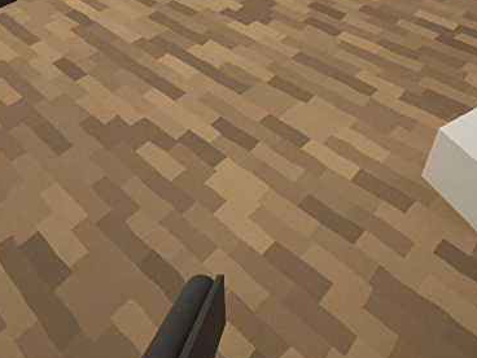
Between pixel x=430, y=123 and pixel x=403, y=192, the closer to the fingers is pixel x=403, y=192.
